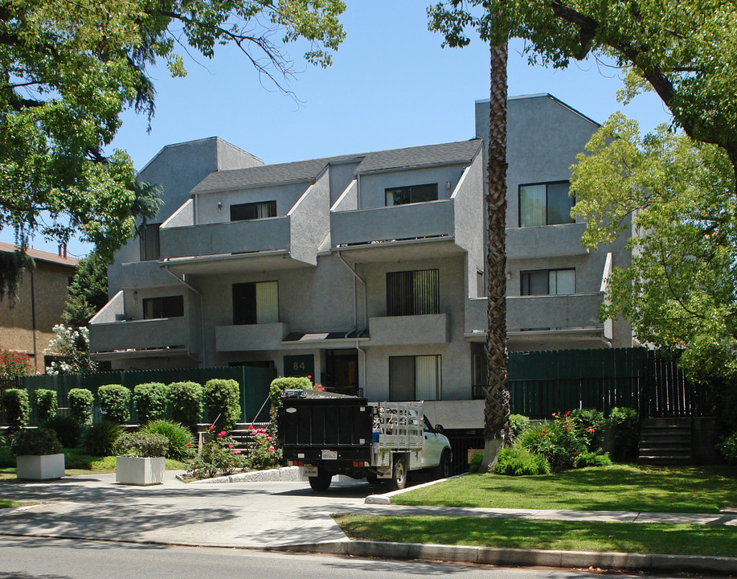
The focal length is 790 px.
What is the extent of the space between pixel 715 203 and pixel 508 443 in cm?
773

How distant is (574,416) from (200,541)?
37.2 ft

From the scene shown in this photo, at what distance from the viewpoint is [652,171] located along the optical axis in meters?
21.4

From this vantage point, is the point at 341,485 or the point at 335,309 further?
the point at 335,309

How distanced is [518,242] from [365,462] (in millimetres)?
14751

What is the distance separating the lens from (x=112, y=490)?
1686cm

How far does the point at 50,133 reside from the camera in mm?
16234

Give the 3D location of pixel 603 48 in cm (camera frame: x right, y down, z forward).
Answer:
(426, -437, 1433)

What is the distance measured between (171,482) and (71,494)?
3.34 metres

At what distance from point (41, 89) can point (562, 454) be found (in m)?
13.9

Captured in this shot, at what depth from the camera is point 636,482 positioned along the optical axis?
52.9 feet

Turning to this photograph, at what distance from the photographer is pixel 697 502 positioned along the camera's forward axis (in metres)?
13.5

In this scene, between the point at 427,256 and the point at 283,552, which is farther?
the point at 427,256

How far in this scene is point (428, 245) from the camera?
2806cm

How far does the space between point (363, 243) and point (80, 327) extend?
1857 centimetres

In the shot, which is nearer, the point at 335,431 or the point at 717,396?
the point at 335,431

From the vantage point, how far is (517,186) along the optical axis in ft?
96.0

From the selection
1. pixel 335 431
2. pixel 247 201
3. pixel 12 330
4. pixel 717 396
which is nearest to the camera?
pixel 335 431

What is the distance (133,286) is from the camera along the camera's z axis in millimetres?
34812

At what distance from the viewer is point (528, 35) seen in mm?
12406

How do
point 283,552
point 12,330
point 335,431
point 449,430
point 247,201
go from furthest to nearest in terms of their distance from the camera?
1. point 12,330
2. point 247,201
3. point 449,430
4. point 335,431
5. point 283,552

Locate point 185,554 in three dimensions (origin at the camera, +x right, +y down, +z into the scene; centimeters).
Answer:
(-238, 344, 1024)

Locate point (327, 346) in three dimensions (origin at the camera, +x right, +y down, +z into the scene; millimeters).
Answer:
(-1579, 2183, 30391)
